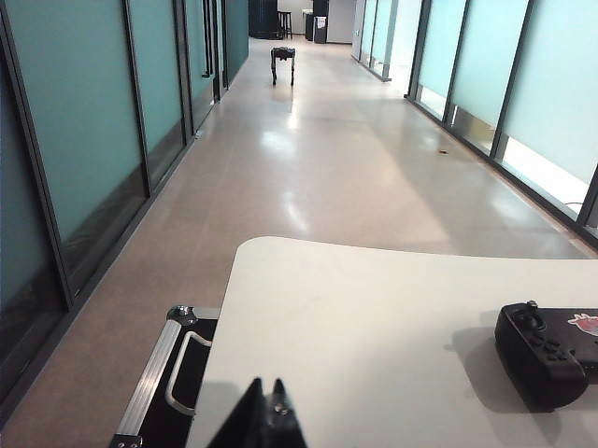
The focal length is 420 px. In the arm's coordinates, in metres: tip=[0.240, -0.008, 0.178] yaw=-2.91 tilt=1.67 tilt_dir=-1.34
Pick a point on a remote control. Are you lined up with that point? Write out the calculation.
Remote control: at (547, 353)
Where the gripper would land if it went straight down: below the image
Error right in the image ≈ 0.232 m
Error up in the image ≈ 0.241 m
Image right, in the arm's axes = (cos(yaw), sin(yaw)) = (cos(-2.91), sin(-2.91)) = (-0.973, -0.230)
Image up, in the arm's axes = (-sin(yaw), cos(yaw)) = (0.230, -0.973)
Move = error right × image right + error up × image up = 0.232 × (-0.973, -0.230) + 0.241 × (0.230, -0.973) = (-0.170, -0.288) m
Goal = tip + move = (0.240, -0.008) + (-0.170, -0.288) = (0.070, -0.296) m
Distance to move = √((-0.170)² + (-0.288)²) = 0.334 m
Lined up (within 0.02 m)? 0.334 ≥ 0.02, so no
